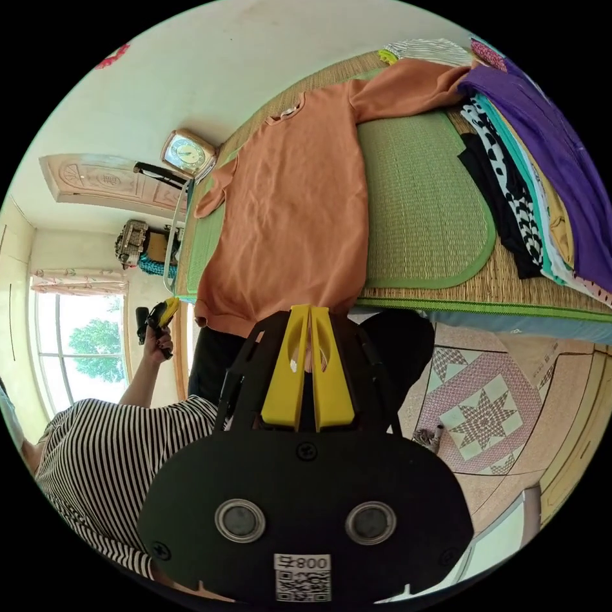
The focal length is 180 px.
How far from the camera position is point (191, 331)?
2.61 meters

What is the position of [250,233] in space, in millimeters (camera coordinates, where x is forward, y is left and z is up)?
(482, 159, 206)

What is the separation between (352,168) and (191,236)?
1055 millimetres

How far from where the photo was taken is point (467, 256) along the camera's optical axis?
17.7cm

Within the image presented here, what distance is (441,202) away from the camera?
19.7 cm

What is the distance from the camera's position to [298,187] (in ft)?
1.28

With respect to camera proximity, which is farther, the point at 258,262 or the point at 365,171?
the point at 258,262

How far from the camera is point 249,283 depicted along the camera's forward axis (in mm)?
463

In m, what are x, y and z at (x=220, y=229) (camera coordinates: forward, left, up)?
(0.678, 0.361, 0.324)

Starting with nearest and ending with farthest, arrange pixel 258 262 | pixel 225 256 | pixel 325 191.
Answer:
pixel 325 191, pixel 258 262, pixel 225 256

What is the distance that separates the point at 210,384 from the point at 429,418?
36.24 inches

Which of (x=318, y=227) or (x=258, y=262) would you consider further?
(x=258, y=262)

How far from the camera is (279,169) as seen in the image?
44.4 cm

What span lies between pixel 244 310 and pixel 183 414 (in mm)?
309

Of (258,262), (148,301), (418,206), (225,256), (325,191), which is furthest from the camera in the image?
(148,301)

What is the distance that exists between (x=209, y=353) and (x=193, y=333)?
257.6 cm

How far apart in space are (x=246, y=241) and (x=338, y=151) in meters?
0.34

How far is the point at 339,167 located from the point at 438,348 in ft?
2.49

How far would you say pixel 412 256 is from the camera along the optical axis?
0.23m

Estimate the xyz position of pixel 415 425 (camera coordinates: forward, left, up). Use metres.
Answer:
(0.670, -0.540, -0.583)

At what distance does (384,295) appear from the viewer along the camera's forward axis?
0.817 ft

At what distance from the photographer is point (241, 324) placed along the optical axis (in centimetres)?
49.5

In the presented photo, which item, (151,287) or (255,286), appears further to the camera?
(151,287)
